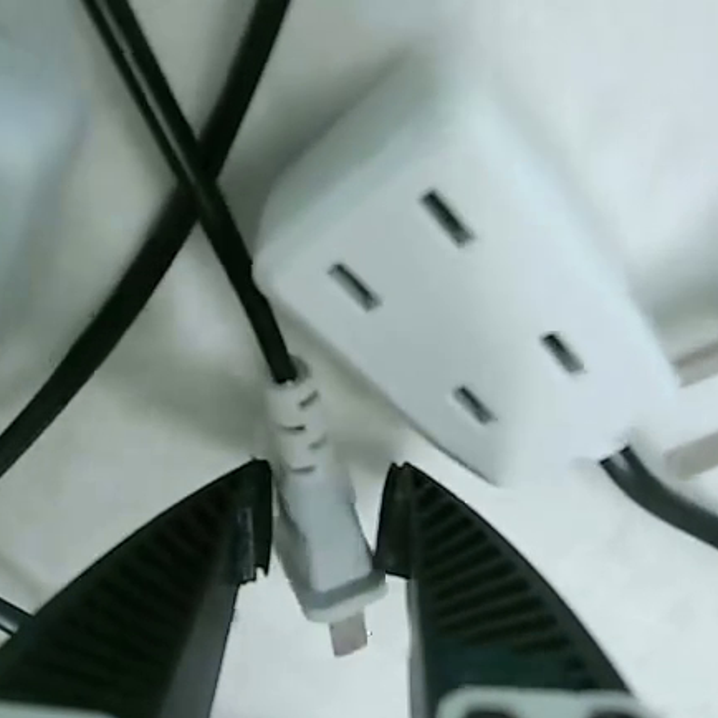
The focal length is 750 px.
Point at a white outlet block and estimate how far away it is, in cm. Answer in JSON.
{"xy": [455, 313], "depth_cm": 8.6}
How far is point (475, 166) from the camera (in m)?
0.074
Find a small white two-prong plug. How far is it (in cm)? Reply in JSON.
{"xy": [316, 540], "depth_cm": 12.2}
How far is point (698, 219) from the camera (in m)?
0.098
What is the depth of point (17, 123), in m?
0.078
